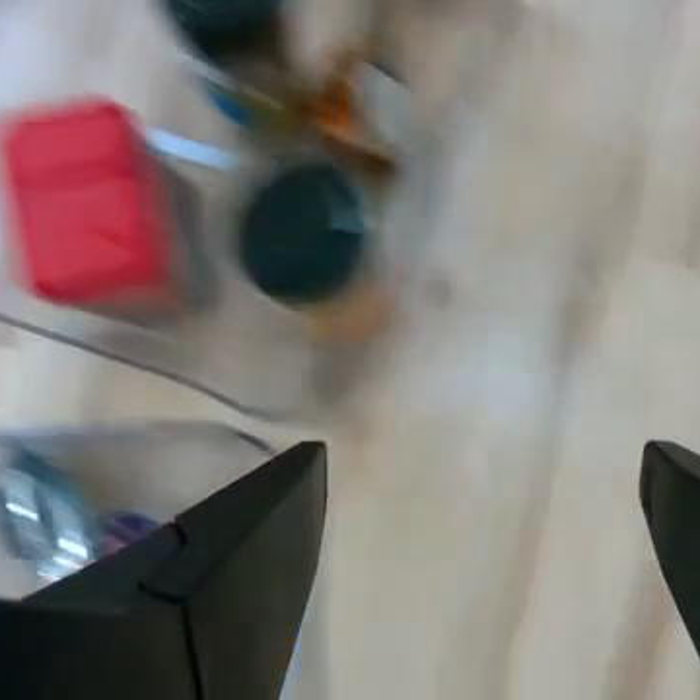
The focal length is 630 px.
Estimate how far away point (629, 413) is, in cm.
30.8
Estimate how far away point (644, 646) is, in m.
0.302
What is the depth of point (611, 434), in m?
0.307
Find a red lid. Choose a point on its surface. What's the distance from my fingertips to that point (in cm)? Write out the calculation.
Where the fingertips would meet: pixel (489, 466), depth ≈ 11.0 cm
Red lid: pixel (82, 181), depth ≈ 20.9 cm
Ahead = object depth − fingertip depth = 20.9 − 11.0 = 9.9 cm
Right of the fingertips ≈ -12.7 cm
Down from the fingertips ≈ -7.7 cm
Total distance = √(ahead² + right² + down²) = √(9.9² + (-12.7)² + (-7.7)²) = 17.8 cm
